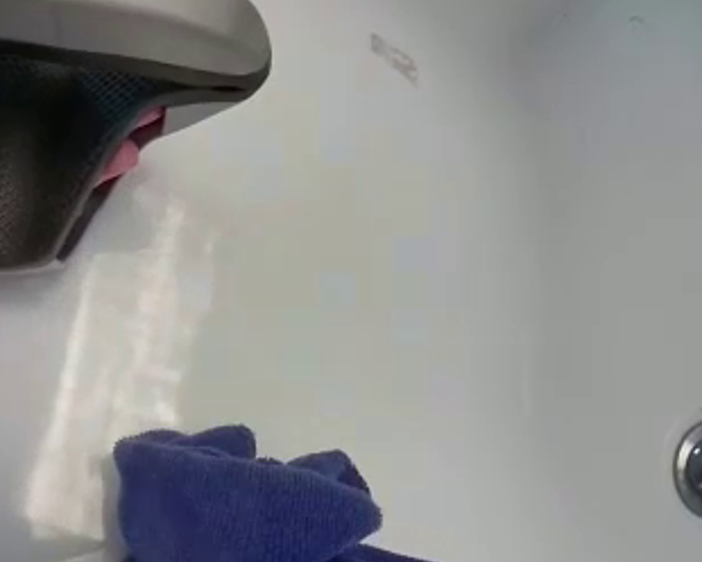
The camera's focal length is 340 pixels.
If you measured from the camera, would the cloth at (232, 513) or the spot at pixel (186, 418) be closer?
The cloth at (232, 513)
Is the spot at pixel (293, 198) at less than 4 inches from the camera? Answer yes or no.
No
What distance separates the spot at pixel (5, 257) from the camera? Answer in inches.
Approximately 2.7 inches
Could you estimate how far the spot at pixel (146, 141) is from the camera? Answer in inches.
Approximately 4.4 inches
